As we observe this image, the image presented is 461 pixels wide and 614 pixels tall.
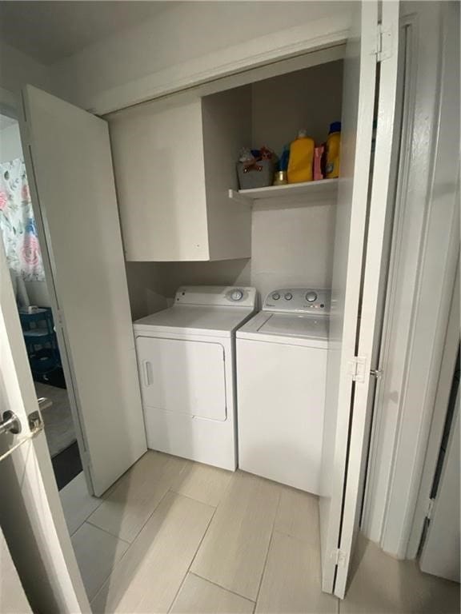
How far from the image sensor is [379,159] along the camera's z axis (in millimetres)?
668

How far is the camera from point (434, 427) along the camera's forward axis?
1081mm

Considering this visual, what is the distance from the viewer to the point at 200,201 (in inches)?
57.6

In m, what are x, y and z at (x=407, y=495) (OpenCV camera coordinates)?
(0.80, 0.85, 1.17)

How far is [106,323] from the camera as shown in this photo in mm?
1571

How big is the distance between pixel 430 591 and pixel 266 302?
64.6 inches

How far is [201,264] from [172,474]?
1626 millimetres

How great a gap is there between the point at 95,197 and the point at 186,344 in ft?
3.30

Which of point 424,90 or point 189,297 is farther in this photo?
point 189,297

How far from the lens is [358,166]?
0.70 metres

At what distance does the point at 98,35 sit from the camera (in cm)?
136

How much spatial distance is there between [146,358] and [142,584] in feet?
3.64

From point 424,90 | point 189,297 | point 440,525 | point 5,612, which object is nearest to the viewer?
point 5,612

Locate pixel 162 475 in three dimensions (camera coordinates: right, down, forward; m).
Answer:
(-0.46, 1.15, 1.76)

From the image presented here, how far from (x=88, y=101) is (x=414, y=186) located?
173cm

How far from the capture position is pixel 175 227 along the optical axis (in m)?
1.56

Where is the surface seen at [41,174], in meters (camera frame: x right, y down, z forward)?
(-0.88, -0.62, 1.20)

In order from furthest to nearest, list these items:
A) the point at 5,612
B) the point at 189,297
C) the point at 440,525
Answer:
the point at 189,297 > the point at 440,525 > the point at 5,612

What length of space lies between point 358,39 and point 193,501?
2177mm

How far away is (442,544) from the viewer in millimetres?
1118

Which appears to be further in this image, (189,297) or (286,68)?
(189,297)

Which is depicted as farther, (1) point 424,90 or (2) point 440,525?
(2) point 440,525

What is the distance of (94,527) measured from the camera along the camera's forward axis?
143 cm
